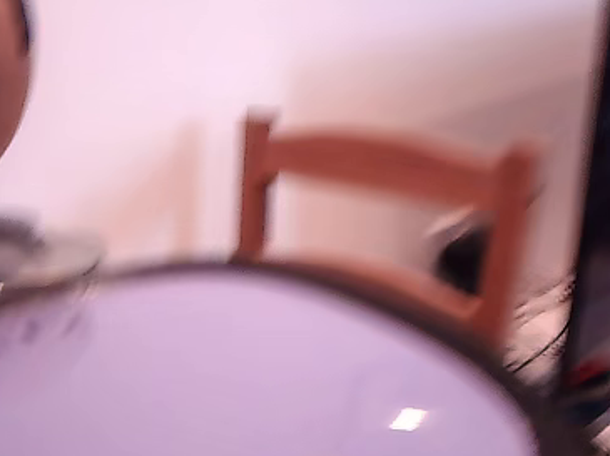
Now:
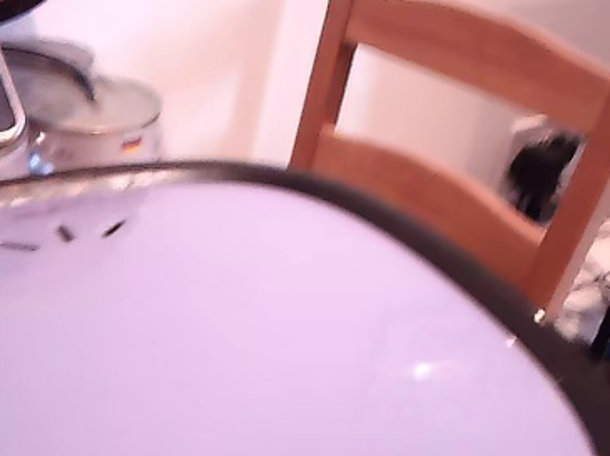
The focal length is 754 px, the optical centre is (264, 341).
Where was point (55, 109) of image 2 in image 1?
[8, 263]
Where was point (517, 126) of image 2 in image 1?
[438, 226]
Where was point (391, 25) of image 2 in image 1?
[300, 151]
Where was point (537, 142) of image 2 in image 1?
[459, 235]
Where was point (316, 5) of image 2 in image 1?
[232, 148]
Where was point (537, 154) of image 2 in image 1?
[461, 246]
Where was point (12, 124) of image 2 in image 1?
out of view
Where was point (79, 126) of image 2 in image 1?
[32, 272]
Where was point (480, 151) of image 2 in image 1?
[408, 252]
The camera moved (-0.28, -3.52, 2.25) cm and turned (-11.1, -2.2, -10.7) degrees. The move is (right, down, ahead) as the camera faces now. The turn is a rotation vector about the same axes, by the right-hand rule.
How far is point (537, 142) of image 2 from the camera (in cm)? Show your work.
Same point in image 1: (459, 235)
Lens distortion: small
Corrected for the turn = (459, 235) rotated by (11.1, 2.2, 10.7) degrees = (531, 123)
Shift in y = 123 - 142 = -19 px
Pixels from centre = 123 - 341 = -218 px
Depth = (focal length * move down - pixels from centre * move ahead) / shift = (754 * (-3.52) - (-218) * 2.25) / (-19) = (-2654.08 - (-490.5)) / (-19) = -2163.58 / (-19) = 113.9 cm
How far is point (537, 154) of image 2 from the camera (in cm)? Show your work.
Same point in image 1: (461, 246)
Lens distortion: small
Corrected for the turn = (461, 246) rotated by (11.1, 2.2, 10.7) degrees = (530, 135)
Shift in y = 135 - 154 = -19 px
Pixels from centre = 135 - 341 = -206 px
Depth = (focal length * move down - pixels from centre * move ahead) / shift = (754 * (-3.52) - (-206) * 2.25) / (-19) = (-2654.08 - (-463.5)) / (-19) = -2190.58 / (-19) = 115.3 cm
